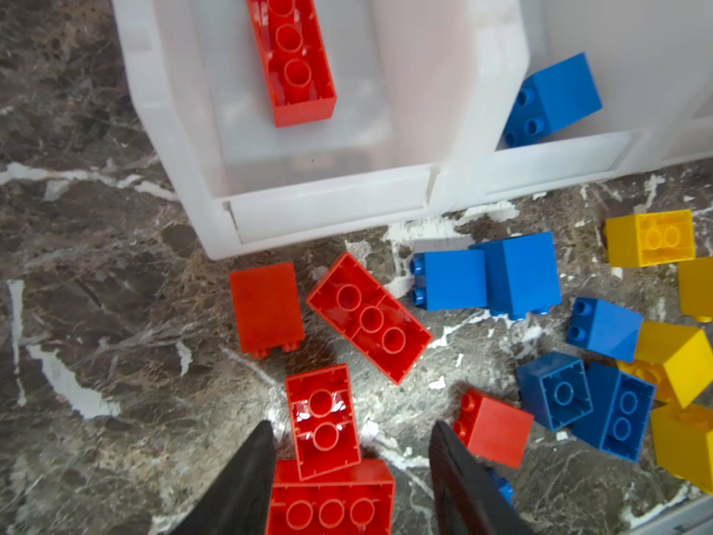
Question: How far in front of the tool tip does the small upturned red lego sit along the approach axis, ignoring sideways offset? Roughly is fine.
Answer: Still 0.04 metres.

